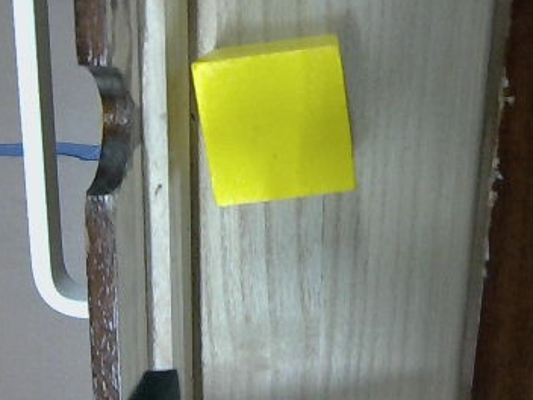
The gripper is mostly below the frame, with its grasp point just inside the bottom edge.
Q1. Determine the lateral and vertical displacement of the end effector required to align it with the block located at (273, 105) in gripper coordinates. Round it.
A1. Shift 3 cm to the left and 6 cm up.

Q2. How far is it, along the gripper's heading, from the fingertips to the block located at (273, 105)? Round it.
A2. Still 8 cm.

